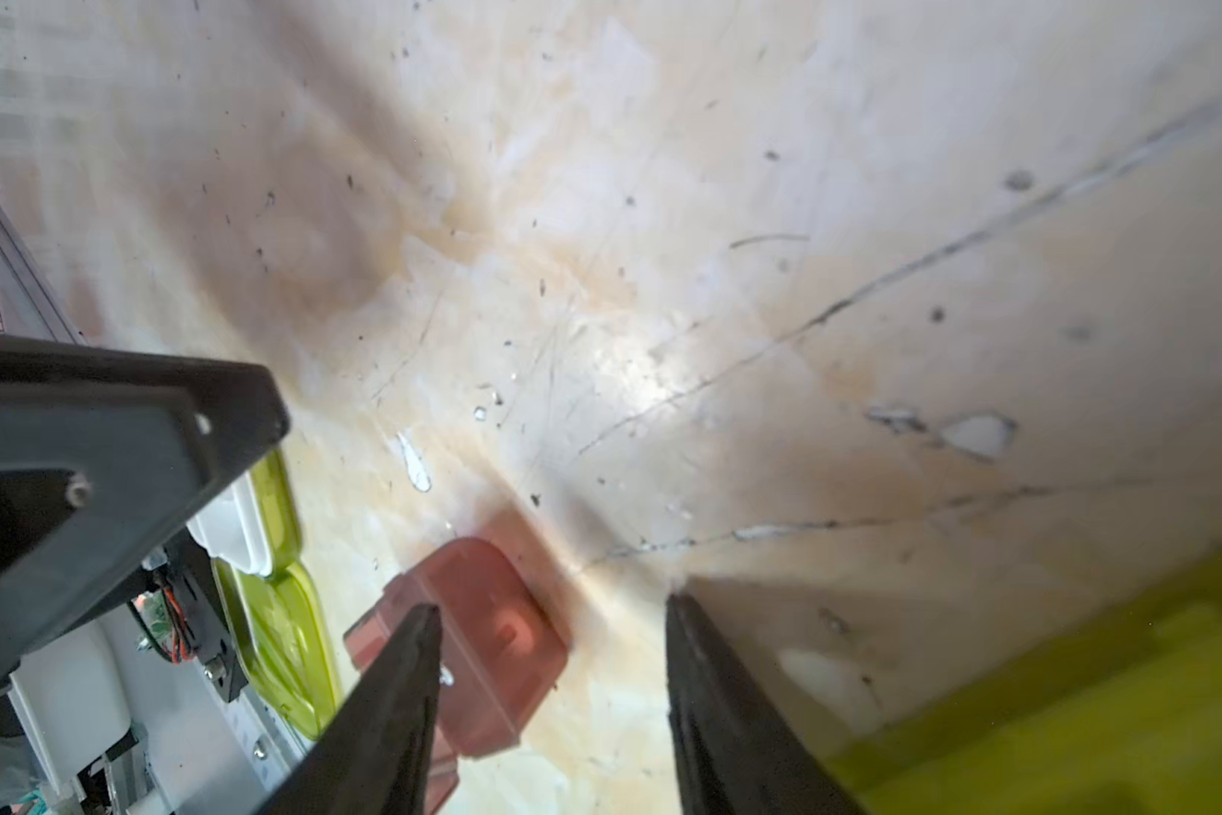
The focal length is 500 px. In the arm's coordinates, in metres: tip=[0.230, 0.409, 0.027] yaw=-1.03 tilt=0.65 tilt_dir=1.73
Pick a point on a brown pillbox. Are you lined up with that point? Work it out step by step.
Brown pillbox: at (484, 619)
Spot straight below the gripper: (596, 593)
Gap right in the picture ≈ -0.019 m
Gap up in the picture ≈ -0.006 m
Picture right, in the arm's axes = (cos(yaw), sin(yaw)) = (cos(-1.03), sin(-1.03)) = (0.515, -0.857)
Picture up, in the arm's axes = (-sin(yaw), cos(yaw)) = (0.857, 0.515)
Move = gap right × picture right + gap up × picture up = -0.019 × (0.515, -0.857) + (-0.006) × (0.857, 0.515) = (-0.015, 0.013) m
New position = tip + move = (0.230, 0.409) + (-0.015, 0.013) = (0.215, 0.422) m
Distance to move = √((-0.015)² + 0.013²) = 0.01985 m
Lined up (within 0.02 m)? 0.01985 < 0.02, so yes
